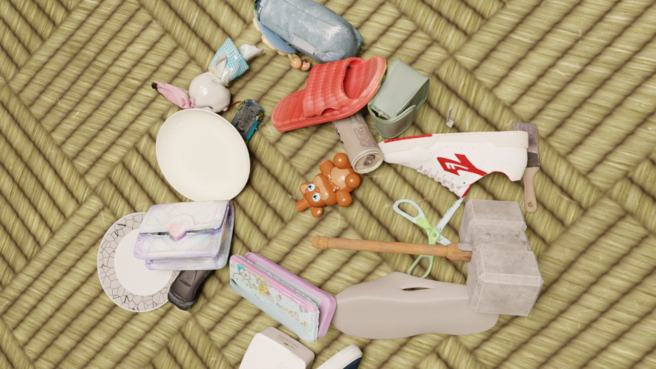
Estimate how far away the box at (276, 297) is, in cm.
78.6
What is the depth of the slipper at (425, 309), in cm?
76.5
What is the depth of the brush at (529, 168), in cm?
76.9
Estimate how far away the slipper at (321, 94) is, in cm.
77.8
